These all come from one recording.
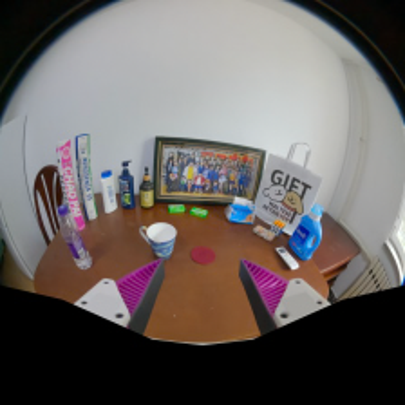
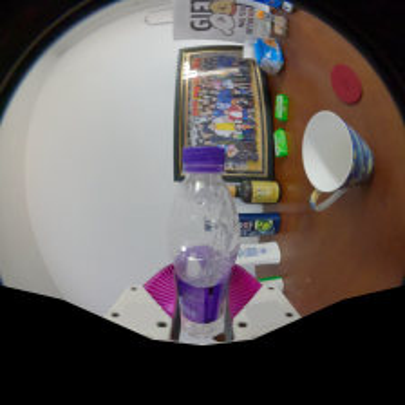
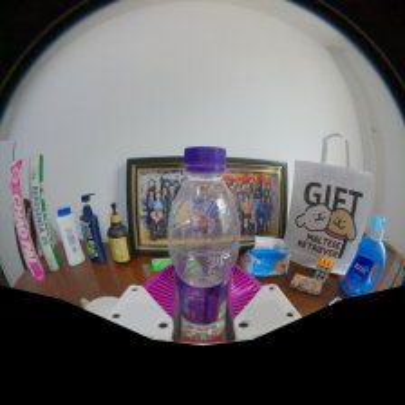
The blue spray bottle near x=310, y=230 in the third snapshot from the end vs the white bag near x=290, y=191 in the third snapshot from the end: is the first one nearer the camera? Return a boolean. true
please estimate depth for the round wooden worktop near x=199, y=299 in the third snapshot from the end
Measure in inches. 15.5
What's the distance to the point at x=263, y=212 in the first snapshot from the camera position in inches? 31.5
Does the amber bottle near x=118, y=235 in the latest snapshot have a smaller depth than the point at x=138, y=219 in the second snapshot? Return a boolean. true
